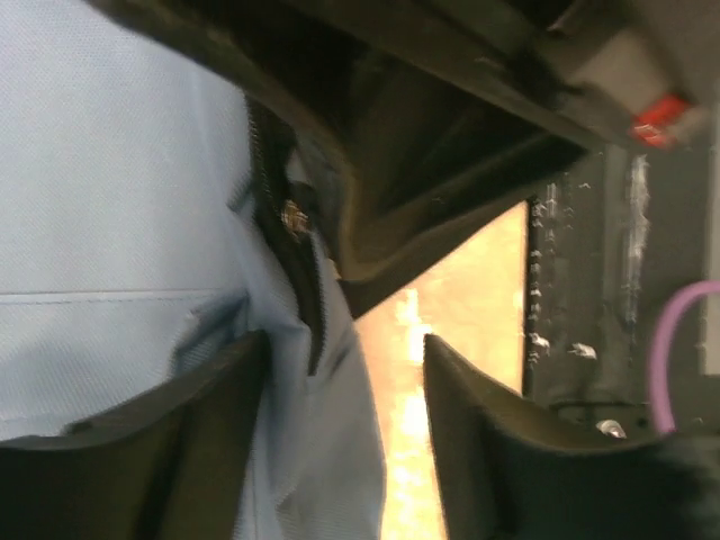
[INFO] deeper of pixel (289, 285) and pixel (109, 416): pixel (289, 285)
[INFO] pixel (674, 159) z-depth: 26.6 centimetres
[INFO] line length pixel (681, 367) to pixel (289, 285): 25.8 centimetres
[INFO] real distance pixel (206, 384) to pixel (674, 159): 29.6 centimetres
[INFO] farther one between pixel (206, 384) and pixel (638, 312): pixel (638, 312)
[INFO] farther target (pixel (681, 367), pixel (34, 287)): pixel (681, 367)
